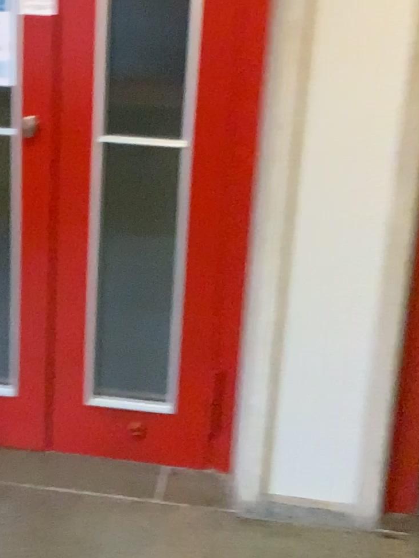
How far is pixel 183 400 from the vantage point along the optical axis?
297 cm

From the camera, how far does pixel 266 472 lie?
2781 millimetres

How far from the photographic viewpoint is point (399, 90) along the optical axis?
241 cm

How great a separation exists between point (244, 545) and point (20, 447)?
0.87 meters

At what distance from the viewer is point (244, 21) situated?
2619 millimetres

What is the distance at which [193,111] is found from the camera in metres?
2.72

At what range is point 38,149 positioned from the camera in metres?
2.80

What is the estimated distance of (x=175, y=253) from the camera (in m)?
2.86

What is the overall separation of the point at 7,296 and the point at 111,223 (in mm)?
422

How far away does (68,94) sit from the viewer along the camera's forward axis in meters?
2.74

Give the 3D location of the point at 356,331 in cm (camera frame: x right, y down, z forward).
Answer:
(42, 15, 265)

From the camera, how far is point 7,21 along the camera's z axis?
8.89 ft

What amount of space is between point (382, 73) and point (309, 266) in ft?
1.83

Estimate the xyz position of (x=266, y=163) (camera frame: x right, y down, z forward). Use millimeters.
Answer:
(153, -317, 2519)

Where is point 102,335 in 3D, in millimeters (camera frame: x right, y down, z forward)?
(-345, 182, 2946)
